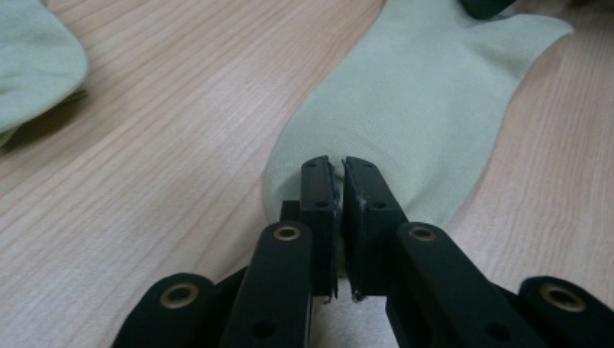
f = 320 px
Operator: How far apart are pixel (329, 21) and pixel (112, 131) in real space, point to point, in cm? Round it.
Robot: 11
Operator: How far off is pixel (112, 131) from whoever took this picture, in cm? Round it.
Robot: 12
Operator: Depth estimate for pixel (329, 21), please. Answer in cm. Round it.
Robot: 16
Operator: please estimate depth for pixel (364, 154)
Answer in cm. Round it.
Robot: 11
